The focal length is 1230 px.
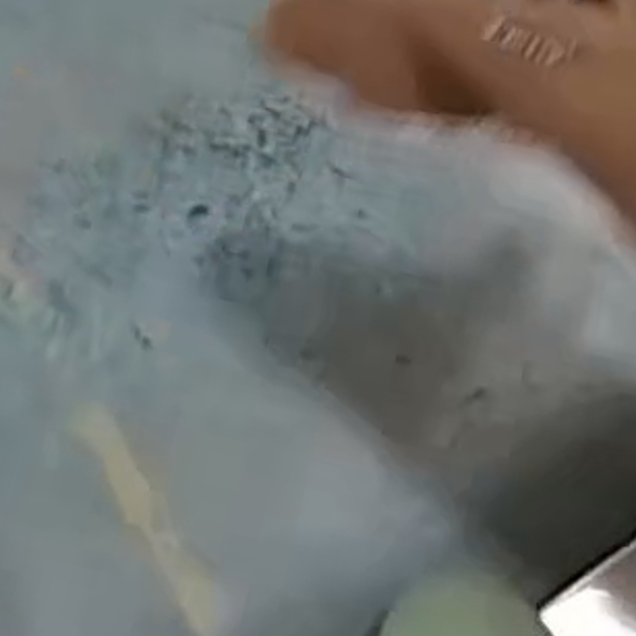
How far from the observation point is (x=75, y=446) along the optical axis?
588 mm

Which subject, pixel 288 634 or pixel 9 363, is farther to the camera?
pixel 9 363

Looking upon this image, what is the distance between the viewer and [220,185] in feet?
2.119

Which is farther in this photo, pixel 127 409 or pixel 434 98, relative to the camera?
pixel 127 409

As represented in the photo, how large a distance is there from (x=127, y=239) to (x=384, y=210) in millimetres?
132

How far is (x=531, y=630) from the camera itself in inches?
18.32

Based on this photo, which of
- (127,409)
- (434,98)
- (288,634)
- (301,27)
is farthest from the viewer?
(127,409)

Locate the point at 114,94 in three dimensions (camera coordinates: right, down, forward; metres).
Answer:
(-0.112, -0.124, 0.683)

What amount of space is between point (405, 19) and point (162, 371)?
0.971 ft

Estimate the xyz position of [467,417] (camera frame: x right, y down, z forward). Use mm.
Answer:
(68, 45, 558)

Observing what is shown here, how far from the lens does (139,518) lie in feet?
1.857

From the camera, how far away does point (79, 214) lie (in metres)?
0.650

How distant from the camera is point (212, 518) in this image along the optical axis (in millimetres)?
560

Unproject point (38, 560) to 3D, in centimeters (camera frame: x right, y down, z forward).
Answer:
(-12.0, 10.4, 56.4)

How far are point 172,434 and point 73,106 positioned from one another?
0.682ft

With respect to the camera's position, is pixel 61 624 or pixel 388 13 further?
pixel 61 624

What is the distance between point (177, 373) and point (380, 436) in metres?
0.104

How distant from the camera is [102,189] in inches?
25.82

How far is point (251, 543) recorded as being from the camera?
55.1 centimetres

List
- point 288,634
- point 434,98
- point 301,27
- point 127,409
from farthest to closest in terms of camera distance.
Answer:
point 127,409 → point 288,634 → point 301,27 → point 434,98

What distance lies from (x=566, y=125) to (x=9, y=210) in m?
0.412

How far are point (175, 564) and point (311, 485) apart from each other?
0.067m

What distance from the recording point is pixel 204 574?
548 mm
